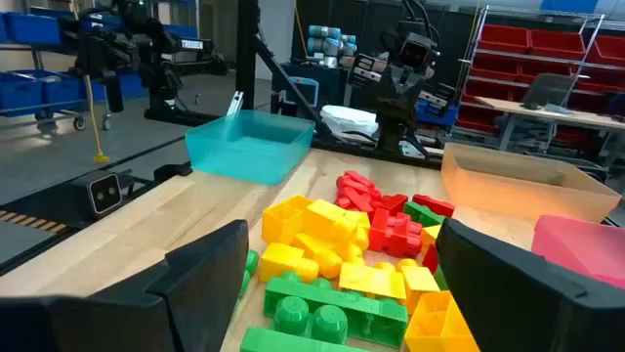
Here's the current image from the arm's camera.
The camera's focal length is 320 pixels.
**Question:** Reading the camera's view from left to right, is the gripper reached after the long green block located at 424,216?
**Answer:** no

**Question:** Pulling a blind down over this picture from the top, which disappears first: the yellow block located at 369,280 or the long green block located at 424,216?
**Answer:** the long green block

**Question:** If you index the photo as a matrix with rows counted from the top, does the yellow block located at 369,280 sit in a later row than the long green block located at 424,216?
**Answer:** yes

